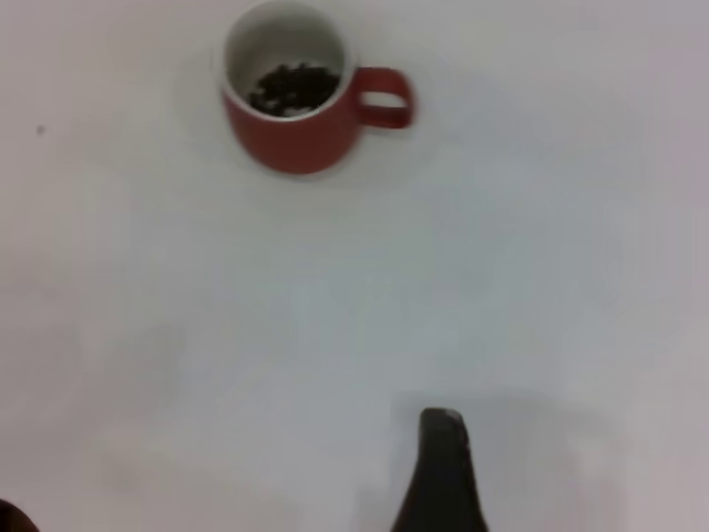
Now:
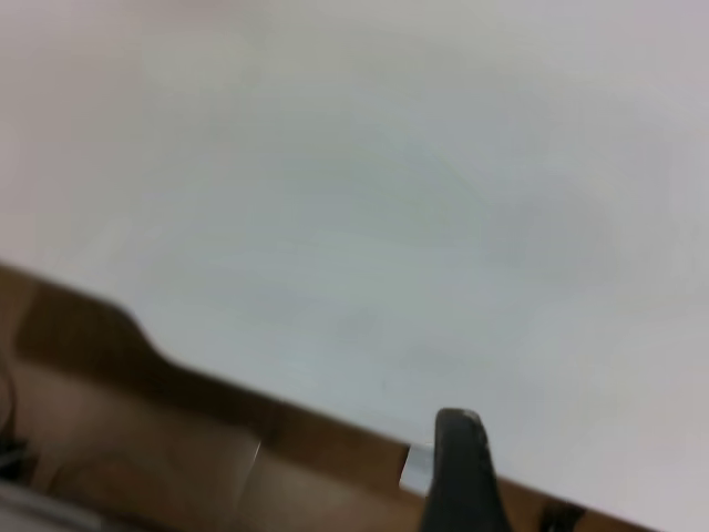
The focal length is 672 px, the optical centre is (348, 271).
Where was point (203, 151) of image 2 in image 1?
[95, 307]
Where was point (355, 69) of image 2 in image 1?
[265, 195]
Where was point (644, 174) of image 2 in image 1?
[598, 305]
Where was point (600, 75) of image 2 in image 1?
[547, 186]
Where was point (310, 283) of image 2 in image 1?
[223, 459]
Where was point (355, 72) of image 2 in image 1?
[265, 199]
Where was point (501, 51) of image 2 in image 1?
[432, 162]
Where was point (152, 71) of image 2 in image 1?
[32, 213]
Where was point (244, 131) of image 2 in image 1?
[141, 279]
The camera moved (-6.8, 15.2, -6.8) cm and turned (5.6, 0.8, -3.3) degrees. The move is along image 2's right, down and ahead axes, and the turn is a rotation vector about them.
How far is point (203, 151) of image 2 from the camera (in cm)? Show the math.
Same point in image 1: (95, 307)
Lens distortion: small
With the camera's turn undone = (95, 307) rotated by (-5.6, -0.8, 3.3) degrees = (78, 359)
Parallax in y = 359 - 151 = 208 px
Pixels from centre = 359 - 271 = 88 px
Depth = (focal length * move down - pixels from centre * move ahead) / parallax = (672 * 15.2 - 88 * (-6.8)) / 208 = (10214.4 - (-598.4)) / 208 = 10812.8 / 208 = 52.0 cm
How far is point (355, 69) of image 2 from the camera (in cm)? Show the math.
Same point in image 1: (265, 195)
Lens distortion: small
With the camera's turn undone = (265, 195) rotated by (-5.6, -0.8, 3.3) degrees = (259, 256)
Parallax in y = 256 - 69 = 187 px
Pixels from centre = 256 - 271 = -15 px
Depth = (focal length * move down - pixels from centre * move ahead) / parallax = (672 * 15.2 - (-15) * (-6.8)) / 187 = (10214.4 - 102) / 187 = 10112.4 / 187 = 54.1 cm
